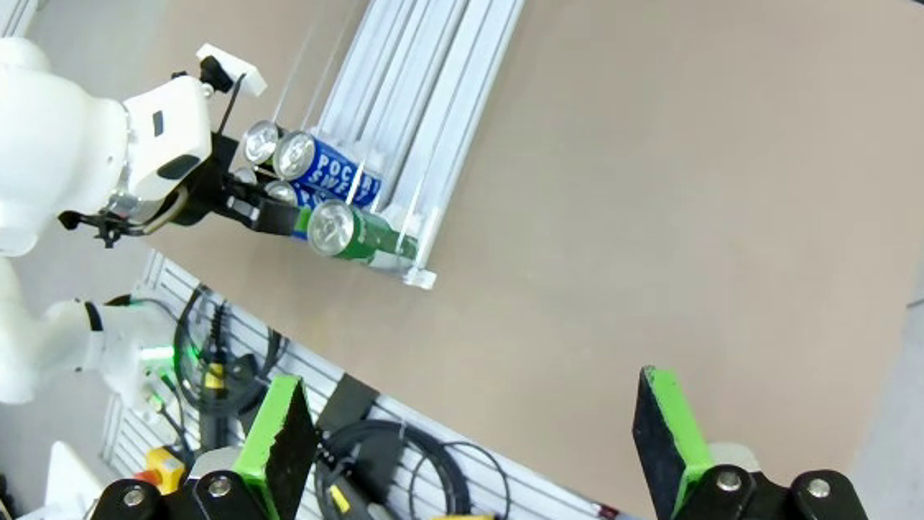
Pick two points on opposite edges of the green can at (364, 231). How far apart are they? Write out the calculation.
Physical size ≈ 4.7 cm
Edges: (353, 260), (372, 214)
Size in pixels = sqrt((372 - 353)^2 + (260 - 214)^2) = 50 px
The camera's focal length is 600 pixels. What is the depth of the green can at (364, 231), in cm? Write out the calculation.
Distance = focal length * physical size / size in pixels = 600 * 4.7 / 50 = 56.4 cm
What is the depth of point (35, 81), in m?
0.31
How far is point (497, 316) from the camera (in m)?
0.61
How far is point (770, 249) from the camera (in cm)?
52.3
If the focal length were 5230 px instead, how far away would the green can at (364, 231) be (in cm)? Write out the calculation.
Distance = focal length * physical size / size in pixels = 5230 * 4.7 / 50 = 491.6 cm
